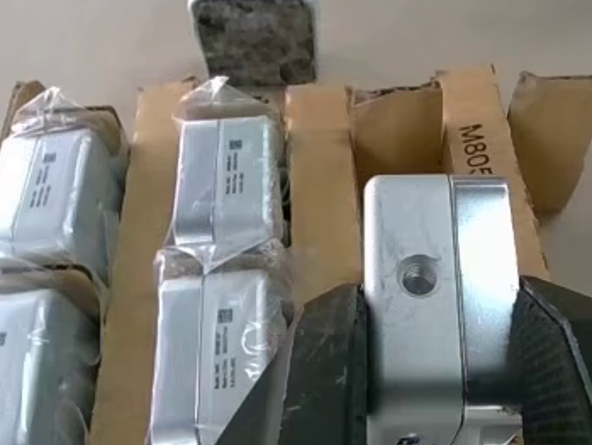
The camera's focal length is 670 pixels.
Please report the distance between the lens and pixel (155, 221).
16.8 cm
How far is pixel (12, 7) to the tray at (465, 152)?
19.6 cm
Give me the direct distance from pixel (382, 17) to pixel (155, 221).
13.7 cm
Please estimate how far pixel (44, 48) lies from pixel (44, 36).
0.7 cm
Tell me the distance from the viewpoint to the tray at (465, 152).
17.1 cm
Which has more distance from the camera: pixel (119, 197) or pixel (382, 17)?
pixel (382, 17)
